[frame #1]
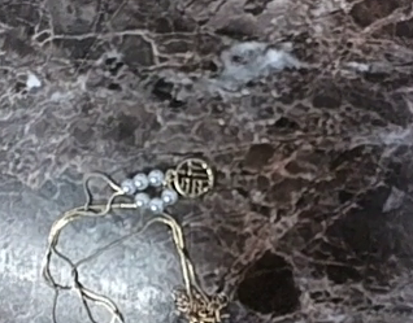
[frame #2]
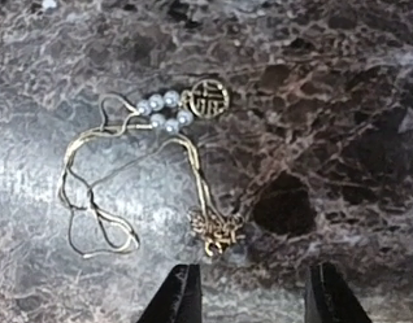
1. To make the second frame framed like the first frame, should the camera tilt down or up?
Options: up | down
up
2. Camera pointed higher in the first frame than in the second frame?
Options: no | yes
yes
